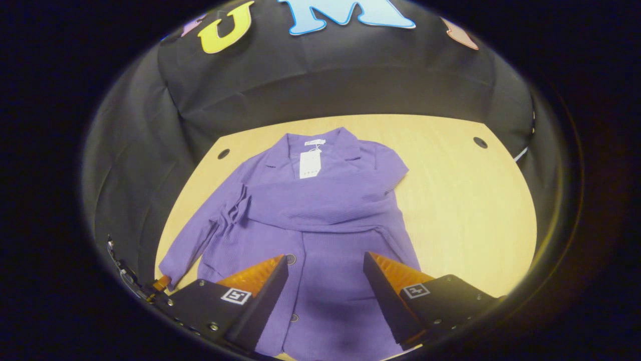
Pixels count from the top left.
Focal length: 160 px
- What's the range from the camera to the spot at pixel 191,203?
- 38.7cm
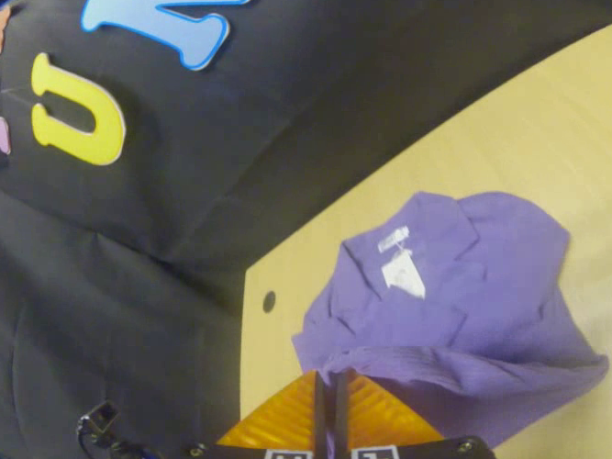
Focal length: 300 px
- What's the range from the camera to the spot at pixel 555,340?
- 18.6cm
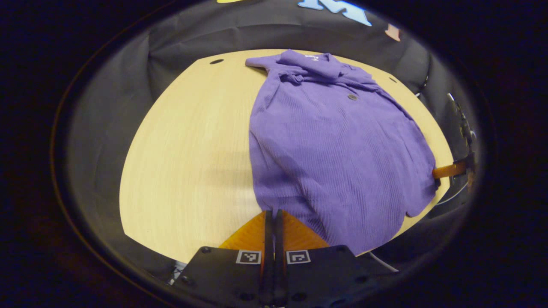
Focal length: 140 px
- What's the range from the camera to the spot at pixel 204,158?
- 17.3cm
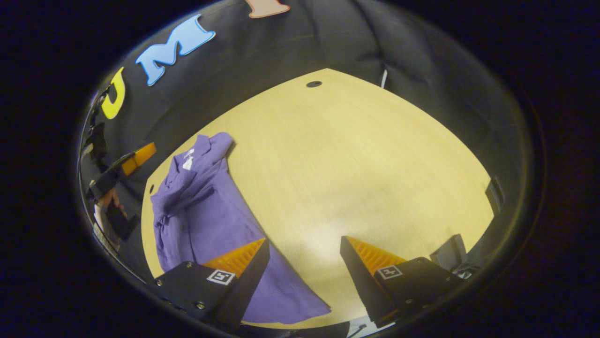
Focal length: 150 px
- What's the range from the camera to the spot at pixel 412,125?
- 24.4cm
